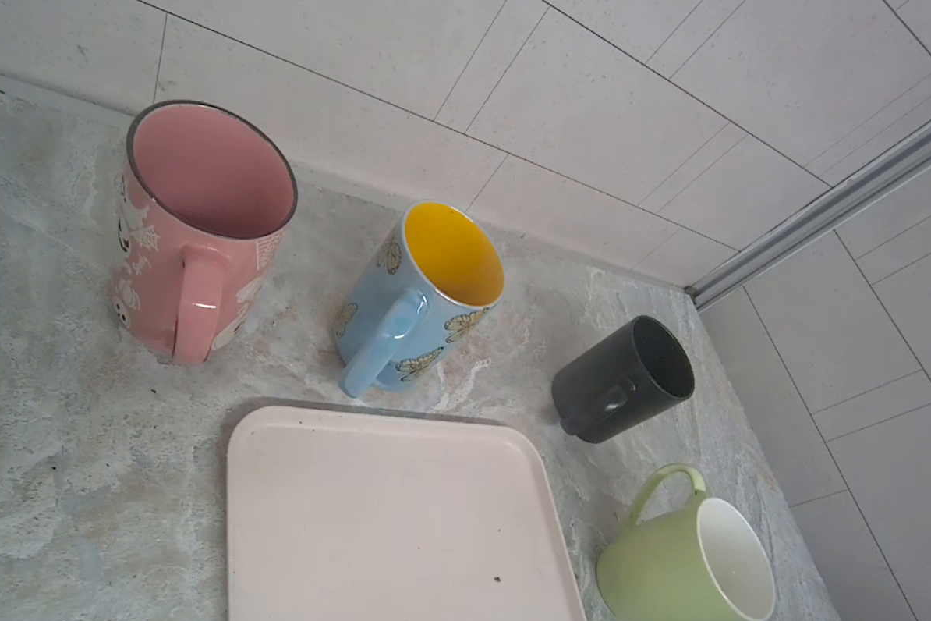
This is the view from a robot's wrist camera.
Query: If the camera were level and pointing due north, would the light green mug be toward the west or east?
Result: East
Query: Hit the black cup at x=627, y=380 from its left side, as seen in the image: would it move toward the picture's middle?
Result: No
Query: Treating the picture as a map oriented with south at the top, which is further south: the light green mug or the black cup?
Result: The black cup
Query: Which vertical line of a 3x3 composition grid lies farther from the light green mug: left or right?
Result: Left
